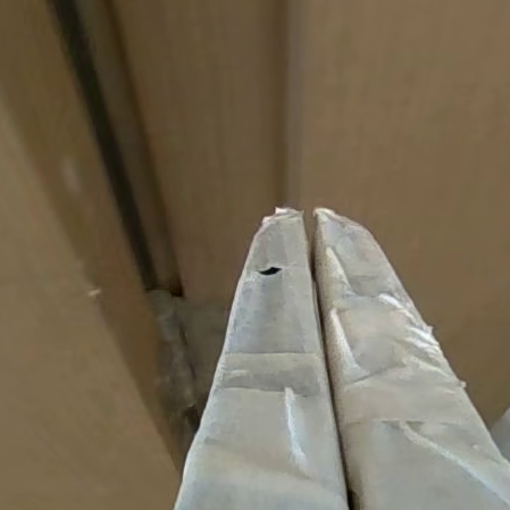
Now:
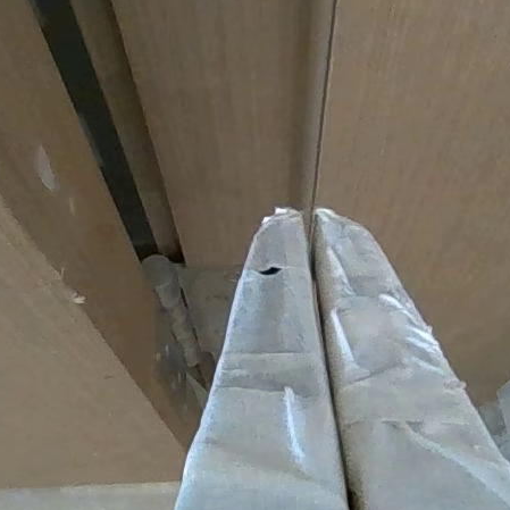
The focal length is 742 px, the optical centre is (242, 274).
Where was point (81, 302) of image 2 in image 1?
[96, 296]
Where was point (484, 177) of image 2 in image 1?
[439, 200]
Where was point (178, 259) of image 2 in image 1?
[178, 292]
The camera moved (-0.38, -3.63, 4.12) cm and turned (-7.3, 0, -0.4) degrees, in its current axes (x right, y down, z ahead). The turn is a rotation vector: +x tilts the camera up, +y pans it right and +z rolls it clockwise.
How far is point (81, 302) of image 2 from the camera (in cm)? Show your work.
Same point in image 1: (96, 296)
Lens distortion: small
Corrected for the turn = (96, 296) rotated by (7.3, 0, 0.4) degrees = (96, 200)
Disparity in y = 200 - 302 = -102 px
Pixels from centre = 200 - 274 = -74 px
Depth = (focal length × move down - pixels from centre × move ahead) / disparity = (742 × (-3.63) - (-74) × 4.12) / (-102) = (-2693.46 - (-304.88)) / (-102) = -2388.58 / (-102) = 23.4 cm
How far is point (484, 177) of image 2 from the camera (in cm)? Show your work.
Same point in image 1: (439, 200)
Lens distortion: small
Corrected for the turn = (439, 200) rotated by (7.3, 0, 0.4) degrees = (444, 104)
Disparity in y = 104 - 177 = -73 px
Pixels from centre = 104 - 274 = -170 px
Depth = (focal length × move down - pixels from centre × move ahead) / disparity = (742 × (-3.63) - (-170) × 4.12) / (-73) = (-2693.46 - (-700.4)) / (-73) = -1993.06 / (-73) = 27.3 cm
